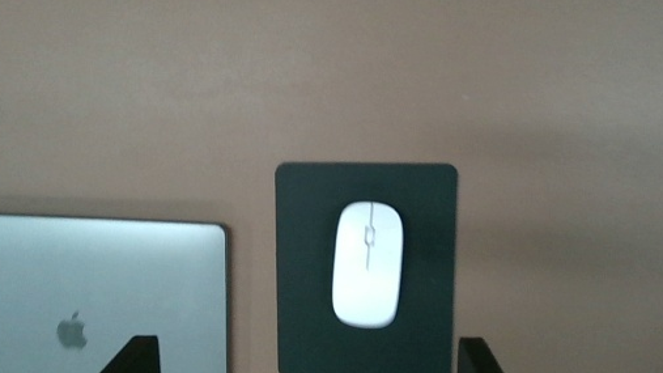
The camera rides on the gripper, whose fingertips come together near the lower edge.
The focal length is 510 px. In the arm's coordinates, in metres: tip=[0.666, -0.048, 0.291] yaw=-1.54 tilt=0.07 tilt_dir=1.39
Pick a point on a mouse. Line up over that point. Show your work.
Mouse: pixel (369, 232)
Going straight down, the gripper lands at: (349, 219)
Gap right in the image ~ 0.017 m
Gap up in the image ~ -0.011 m
Image right, in the arm's axes = (cos(yaw), sin(yaw)) = (cos(-1.54), sin(-1.54)) = (0.031, -1.000)
Image up, in the arm's axes = (-sin(yaw), cos(yaw)) = (1.000, 0.031)
Move = gap right * image right + gap up * image up = 0.017 * (0.031, -1.000) + (-0.011) * (1.000, 0.031) = (-0.010, -0.017) m
New position = tip + move = (0.666, -0.048) + (-0.010, -0.017) = (0.656, -0.065) m
Length of the move = sqrt((-0.010)**2 + (-0.017)**2) = 0.01972 m
Already lined up (within 0.02 m)? 0.01972 < 0.02, so yes
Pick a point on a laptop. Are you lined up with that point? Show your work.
Laptop: pixel (32, 300)
Going straight down, the gripper lands at: (349, 219)
Gap right in the image ~ -0.306 m
Gap up in the image ~ -0.078 m
Image right, in the arm's axes = (cos(yaw), sin(yaw)) = (cos(-1.54), sin(-1.54)) = (0.031, -1.000)
Image up, in the arm's axes = (-sin(yaw), cos(yaw)) = (1.000, 0.031)
Move = gap right * image right + gap up * image up = -0.306 * (0.031, -1.000) + (-0.078) * (1.000, 0.031) = (-0.087, 0.304) m
New position = tip + move = (0.666, -0.048) + (-0.087, 0.304) = (0.579, 0.256) m
Length of the move = sqrt((-0.087)**2 + 0.304**2) = 0.316 m
Lined up (within 0.02 m)? 0.316 >= 0.02, so no
